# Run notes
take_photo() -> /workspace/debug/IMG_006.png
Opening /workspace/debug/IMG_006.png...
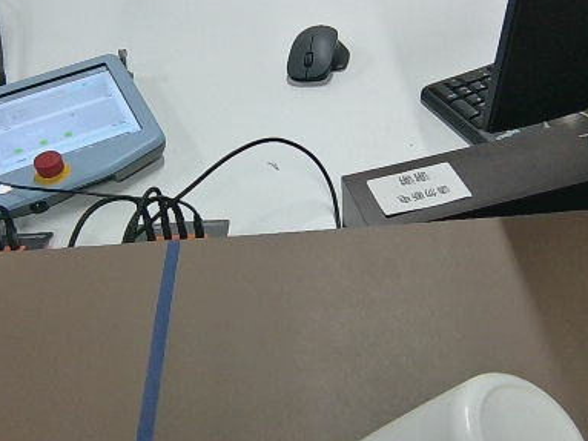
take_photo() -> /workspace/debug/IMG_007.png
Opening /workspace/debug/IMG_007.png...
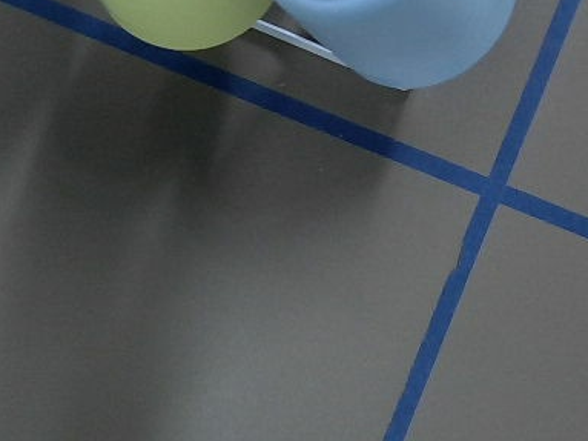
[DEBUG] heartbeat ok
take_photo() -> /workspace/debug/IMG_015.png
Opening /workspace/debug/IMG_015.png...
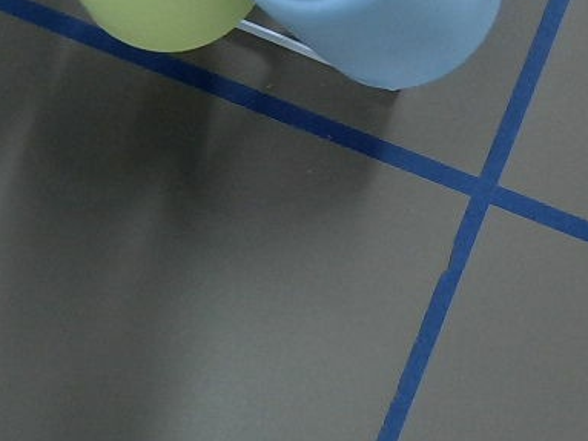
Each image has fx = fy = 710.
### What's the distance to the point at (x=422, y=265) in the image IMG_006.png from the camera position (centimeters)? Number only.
51.2

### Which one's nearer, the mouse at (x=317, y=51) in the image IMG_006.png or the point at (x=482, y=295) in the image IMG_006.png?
point at (x=482, y=295) in the image IMG_006.png

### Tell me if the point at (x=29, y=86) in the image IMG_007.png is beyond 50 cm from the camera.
no

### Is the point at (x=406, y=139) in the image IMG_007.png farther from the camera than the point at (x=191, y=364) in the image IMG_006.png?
no

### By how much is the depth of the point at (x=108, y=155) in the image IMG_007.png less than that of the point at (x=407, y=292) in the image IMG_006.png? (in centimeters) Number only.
15.4

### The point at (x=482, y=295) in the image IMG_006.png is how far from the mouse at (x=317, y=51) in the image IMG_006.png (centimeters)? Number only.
47.4

